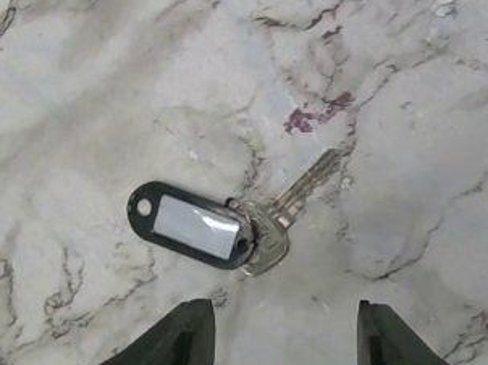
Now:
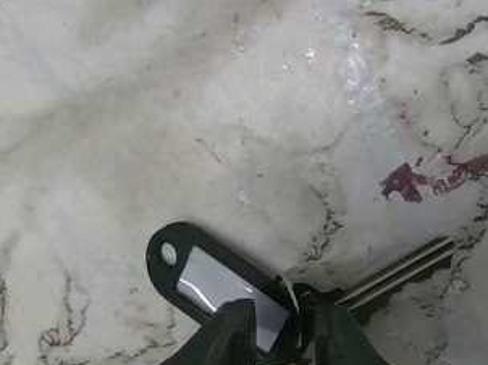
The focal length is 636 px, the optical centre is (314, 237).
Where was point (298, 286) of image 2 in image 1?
[242, 205]
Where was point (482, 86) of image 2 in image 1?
[334, 50]
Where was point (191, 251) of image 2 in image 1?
[161, 199]
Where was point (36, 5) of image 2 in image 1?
[24, 50]
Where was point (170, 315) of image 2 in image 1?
[150, 255]
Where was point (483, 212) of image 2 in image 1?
[352, 129]
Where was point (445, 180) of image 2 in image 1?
[324, 113]
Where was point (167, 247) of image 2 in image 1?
[142, 203]
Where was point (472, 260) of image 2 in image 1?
[352, 162]
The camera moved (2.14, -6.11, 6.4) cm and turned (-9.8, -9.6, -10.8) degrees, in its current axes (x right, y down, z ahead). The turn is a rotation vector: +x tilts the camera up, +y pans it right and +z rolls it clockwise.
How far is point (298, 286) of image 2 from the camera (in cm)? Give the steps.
Match in image 1: (242, 205)
Lens distortion: small
With the camera's turn undone = (242, 205) rotated by (9.8, 9.6, 10.8) degrees = (366, 91)
Shift in y = 91 - 286 = -195 px
Pixels from centre = 91 - 237 = -146 px
Depth = (focal length * move down - pixels from centre * move ahead) / shift = (636 * (-6.11) - (-146) * 6.4) / (-195) = (-3885.96 - (-934.4)) / (-195) = -2951.56 / (-195) = 15.1 cm
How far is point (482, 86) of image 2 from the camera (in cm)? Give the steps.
Match in image 1: (334, 50)
Lens distortion: small
With the camera's turn undone = (334, 50) rotated by (9.8, 9.6, 10.8) degrees = (496, -63)
Shift in y = -63 - 86 = -149 px
Pixels from centre = -63 - 237 = -300 px
Depth = (focal length * move down - pixels from centre * move ahead) / shift = (636 * (-6.11) - (-300) * 6.4) / (-149) = (-3885.96 - (-1920)) / (-149) = -1965.96 / (-149) = 13.2 cm
